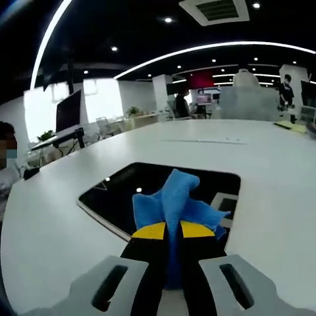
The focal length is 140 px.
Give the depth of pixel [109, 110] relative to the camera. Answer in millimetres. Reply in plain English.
Pixel [109, 110] lies at roughly 4962 millimetres from the camera.
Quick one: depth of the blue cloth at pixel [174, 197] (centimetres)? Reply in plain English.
The z-distance from the camera to the blue cloth at pixel [174, 197] is 12.6 centimetres.
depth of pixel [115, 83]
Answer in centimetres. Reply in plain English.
Pixel [115, 83] has a depth from the camera of 499.8 centimetres.
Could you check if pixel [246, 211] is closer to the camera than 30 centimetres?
yes
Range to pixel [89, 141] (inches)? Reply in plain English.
From where the picture was taken, pixel [89, 141] is about 169.1 inches away.
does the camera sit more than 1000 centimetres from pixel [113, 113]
no
